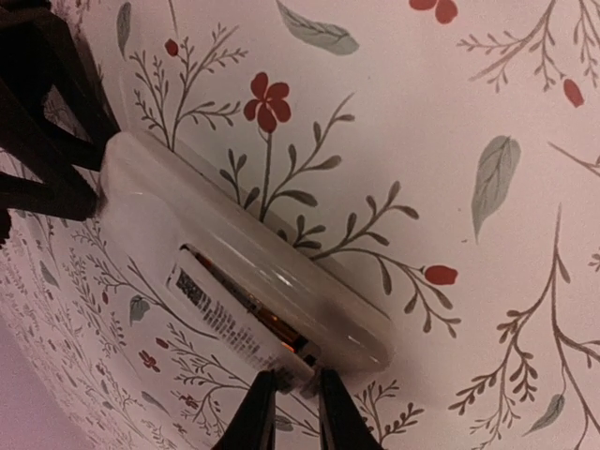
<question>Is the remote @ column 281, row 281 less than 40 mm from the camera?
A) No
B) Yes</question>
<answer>A) No</answer>
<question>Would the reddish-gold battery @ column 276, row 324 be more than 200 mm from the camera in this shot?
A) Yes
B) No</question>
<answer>B) No</answer>
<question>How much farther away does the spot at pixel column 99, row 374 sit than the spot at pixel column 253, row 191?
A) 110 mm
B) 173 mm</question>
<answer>A) 110 mm</answer>
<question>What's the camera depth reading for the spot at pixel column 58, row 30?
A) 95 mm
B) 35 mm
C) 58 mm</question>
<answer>A) 95 mm</answer>
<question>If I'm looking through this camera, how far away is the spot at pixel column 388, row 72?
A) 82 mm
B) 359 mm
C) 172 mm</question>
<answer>A) 82 mm</answer>
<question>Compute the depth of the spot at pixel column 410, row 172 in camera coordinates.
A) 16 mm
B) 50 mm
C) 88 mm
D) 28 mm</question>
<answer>C) 88 mm</answer>
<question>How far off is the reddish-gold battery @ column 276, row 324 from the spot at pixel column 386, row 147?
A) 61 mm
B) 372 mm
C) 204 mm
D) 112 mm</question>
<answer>A) 61 mm</answer>
